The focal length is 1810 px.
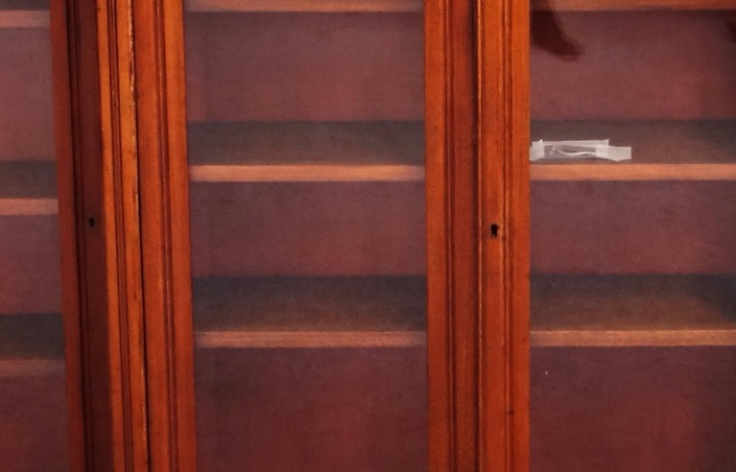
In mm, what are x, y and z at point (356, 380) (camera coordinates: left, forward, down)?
(16, 2598, 206)

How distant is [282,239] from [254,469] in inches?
13.3

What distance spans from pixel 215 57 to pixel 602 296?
25.1 inches

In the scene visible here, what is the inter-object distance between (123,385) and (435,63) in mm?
633

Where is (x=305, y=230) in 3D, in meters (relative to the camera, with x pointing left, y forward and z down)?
(0.09, 2.57, -0.01)

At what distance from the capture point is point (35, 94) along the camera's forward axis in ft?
8.48

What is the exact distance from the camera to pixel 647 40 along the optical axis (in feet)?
8.07

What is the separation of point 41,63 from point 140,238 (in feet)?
0.94

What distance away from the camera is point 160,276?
2.53 metres

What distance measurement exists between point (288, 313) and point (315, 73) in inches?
13.7

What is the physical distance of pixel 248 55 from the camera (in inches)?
98.3

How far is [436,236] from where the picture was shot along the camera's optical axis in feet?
8.24

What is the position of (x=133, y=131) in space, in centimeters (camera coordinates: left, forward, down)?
(32, 248, -14)

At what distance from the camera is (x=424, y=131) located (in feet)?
8.12

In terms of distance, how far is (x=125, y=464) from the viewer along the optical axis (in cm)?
260

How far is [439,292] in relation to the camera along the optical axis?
2.53 meters

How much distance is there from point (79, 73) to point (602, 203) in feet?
2.46

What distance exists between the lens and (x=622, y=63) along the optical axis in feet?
8.11
